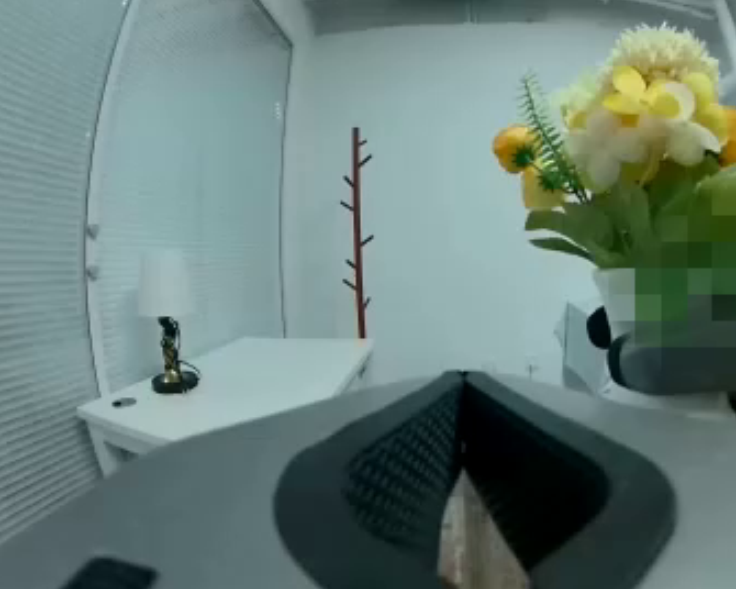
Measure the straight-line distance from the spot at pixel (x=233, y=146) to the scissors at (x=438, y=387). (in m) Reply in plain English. No scissors in view, so I can't say.
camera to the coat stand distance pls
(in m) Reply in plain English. Looks like 1.62 m.
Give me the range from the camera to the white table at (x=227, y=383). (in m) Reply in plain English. I'd say 1.02 m.
